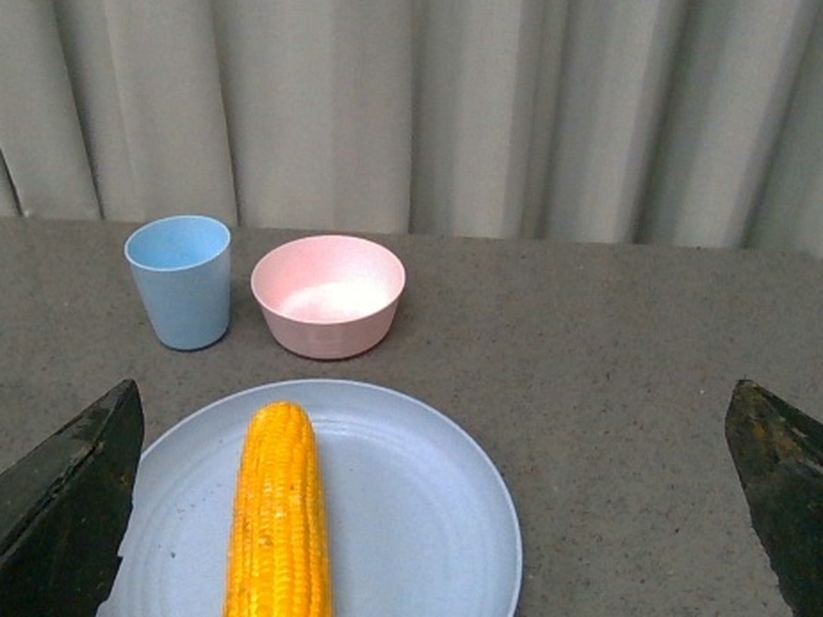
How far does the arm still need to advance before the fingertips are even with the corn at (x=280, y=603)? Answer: 11 centimeters
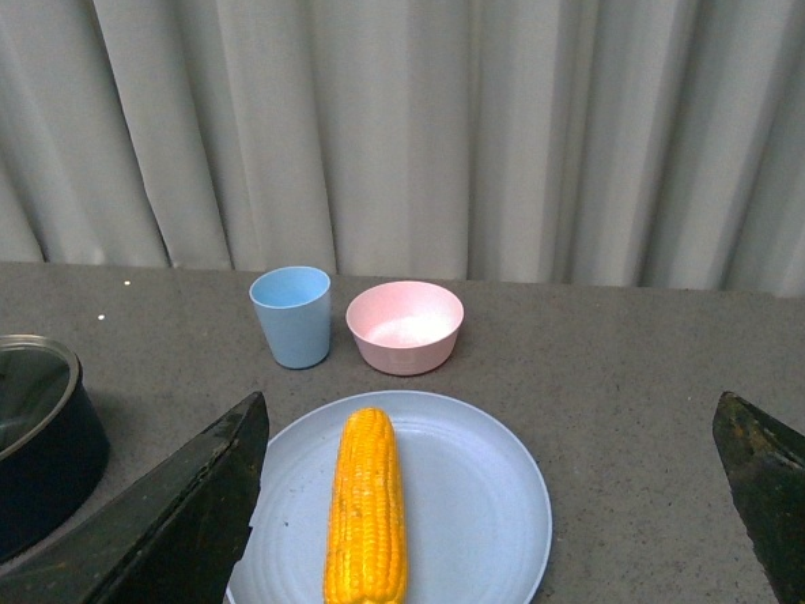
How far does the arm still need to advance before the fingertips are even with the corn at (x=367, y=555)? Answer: 12 centimeters
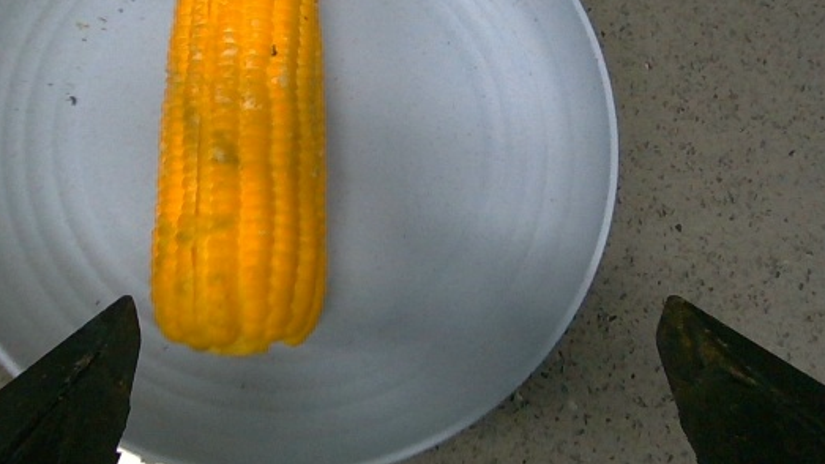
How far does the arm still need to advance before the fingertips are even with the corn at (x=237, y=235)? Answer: 6 centimeters
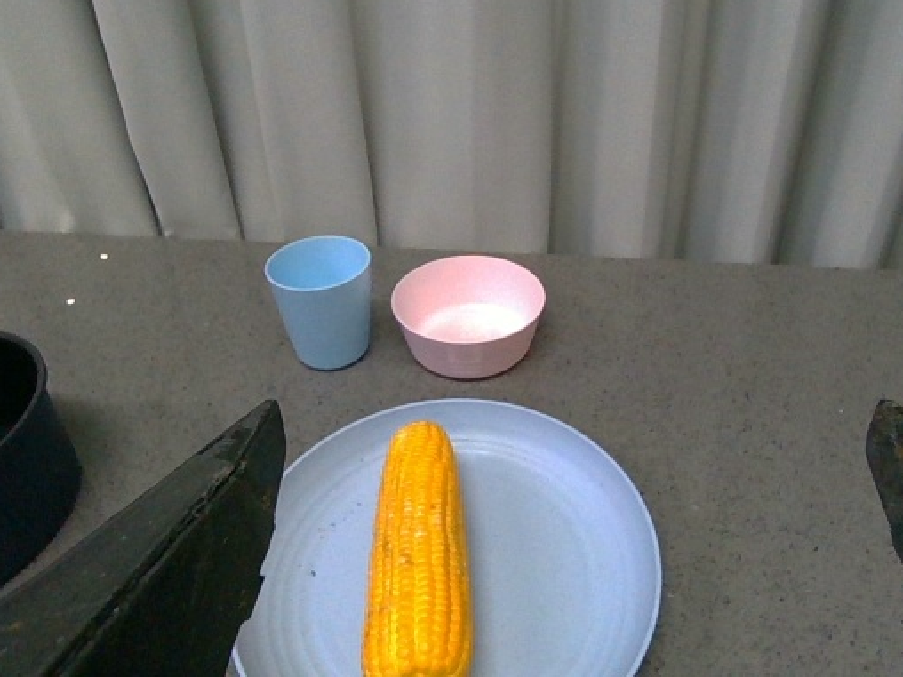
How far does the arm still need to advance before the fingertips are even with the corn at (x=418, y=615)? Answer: 12 centimeters
